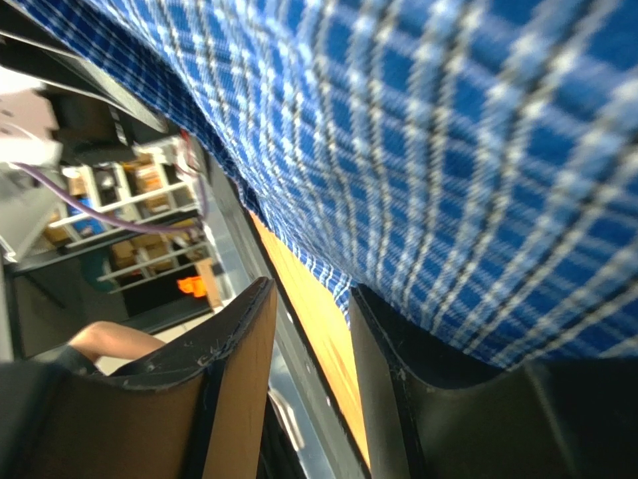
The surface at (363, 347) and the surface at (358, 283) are 2.3 cm apart.
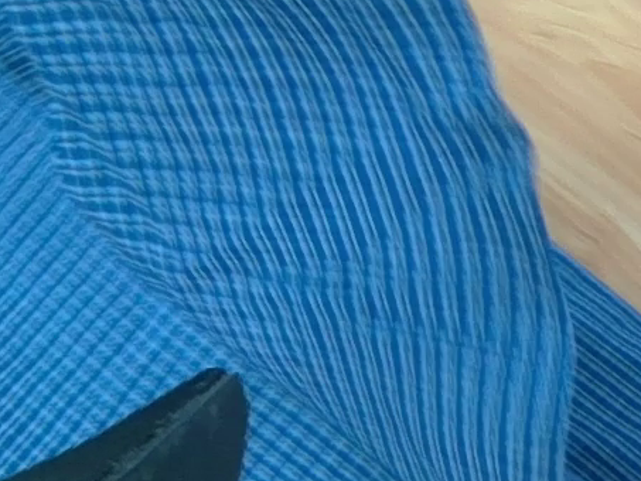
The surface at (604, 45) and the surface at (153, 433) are 39.4 cm apart.
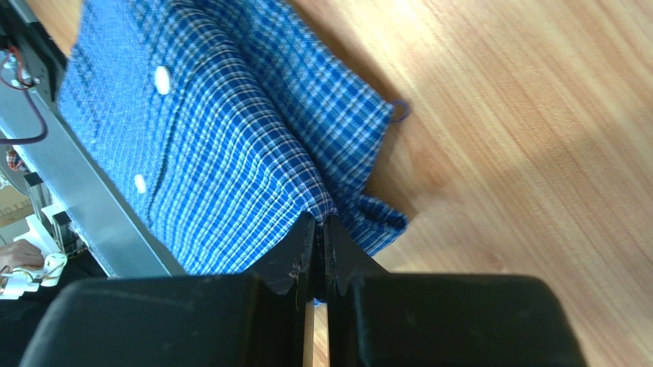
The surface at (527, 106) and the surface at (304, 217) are 9.0 cm apart.
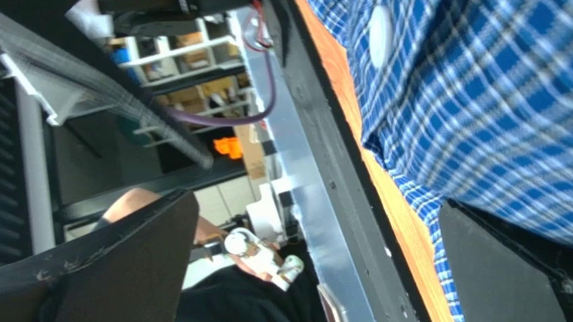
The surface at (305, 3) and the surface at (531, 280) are 27.8 cm apart.
